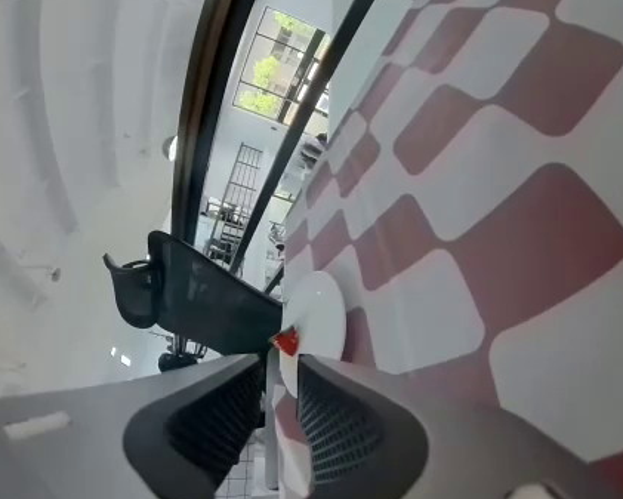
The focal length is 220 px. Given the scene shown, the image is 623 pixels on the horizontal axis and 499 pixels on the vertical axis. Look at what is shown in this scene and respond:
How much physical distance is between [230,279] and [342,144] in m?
0.410

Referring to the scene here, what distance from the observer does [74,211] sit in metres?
2.816

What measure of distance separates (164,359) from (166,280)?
6.629 feet

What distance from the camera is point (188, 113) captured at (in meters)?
0.373

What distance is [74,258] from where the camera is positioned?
8.664ft

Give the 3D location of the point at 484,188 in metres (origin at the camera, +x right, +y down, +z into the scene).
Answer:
(0.115, -0.039, 0.130)

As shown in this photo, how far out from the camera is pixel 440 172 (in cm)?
16.7

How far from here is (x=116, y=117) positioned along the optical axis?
9.596 feet

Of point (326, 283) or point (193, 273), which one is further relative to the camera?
point (193, 273)

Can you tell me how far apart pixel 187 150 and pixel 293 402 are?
526mm

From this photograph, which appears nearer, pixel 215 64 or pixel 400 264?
pixel 400 264

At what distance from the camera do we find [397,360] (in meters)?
0.158

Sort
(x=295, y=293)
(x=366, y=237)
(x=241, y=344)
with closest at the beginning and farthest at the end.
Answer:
(x=366, y=237), (x=295, y=293), (x=241, y=344)

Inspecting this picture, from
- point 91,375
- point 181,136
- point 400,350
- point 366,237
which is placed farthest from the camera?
point 91,375

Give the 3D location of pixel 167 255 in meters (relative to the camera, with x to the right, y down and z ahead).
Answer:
(-0.374, 0.016, 0.517)

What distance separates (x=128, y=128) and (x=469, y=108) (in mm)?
5491

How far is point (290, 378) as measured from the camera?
0.914ft

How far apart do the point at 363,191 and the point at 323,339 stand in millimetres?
179

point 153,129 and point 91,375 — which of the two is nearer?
point 91,375

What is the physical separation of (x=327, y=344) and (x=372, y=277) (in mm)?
91

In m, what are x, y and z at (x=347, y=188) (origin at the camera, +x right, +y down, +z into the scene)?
(0.049, -0.082, 0.299)

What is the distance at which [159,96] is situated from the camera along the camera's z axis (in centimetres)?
363.8

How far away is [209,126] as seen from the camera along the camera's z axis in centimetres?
41.4
